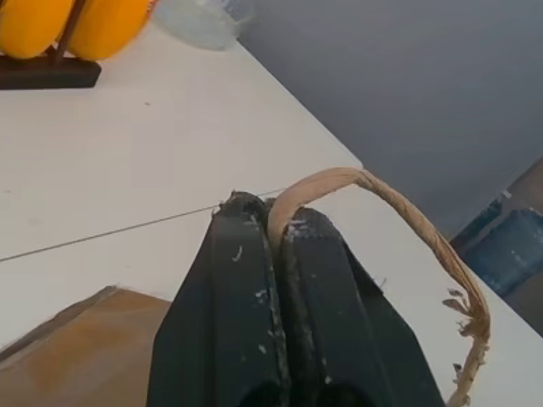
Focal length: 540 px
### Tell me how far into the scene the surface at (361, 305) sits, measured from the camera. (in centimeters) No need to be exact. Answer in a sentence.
From where the picture was taken, the surface at (361, 305) is about 7 centimeters away.

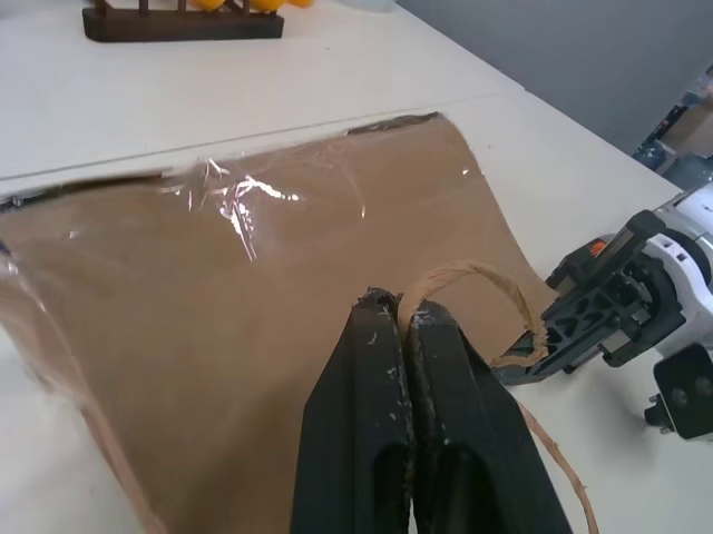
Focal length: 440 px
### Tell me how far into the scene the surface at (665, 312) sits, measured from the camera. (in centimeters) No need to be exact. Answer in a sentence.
From where the picture was taken, the surface at (665, 312) is about 21 centimeters away.

